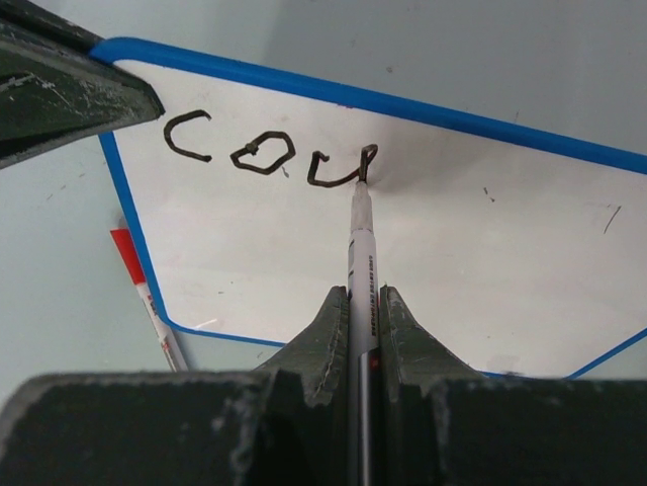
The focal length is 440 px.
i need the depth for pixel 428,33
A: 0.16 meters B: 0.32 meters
B
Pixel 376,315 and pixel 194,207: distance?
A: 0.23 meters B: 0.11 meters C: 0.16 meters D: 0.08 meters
B
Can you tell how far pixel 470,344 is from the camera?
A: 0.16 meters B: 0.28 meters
B
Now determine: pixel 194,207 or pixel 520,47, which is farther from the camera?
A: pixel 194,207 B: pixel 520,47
B
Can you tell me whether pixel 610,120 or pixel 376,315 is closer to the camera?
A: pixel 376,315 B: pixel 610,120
A
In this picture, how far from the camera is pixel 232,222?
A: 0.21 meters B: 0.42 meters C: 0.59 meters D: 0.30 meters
A
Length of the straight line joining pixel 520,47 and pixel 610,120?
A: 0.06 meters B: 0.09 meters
B
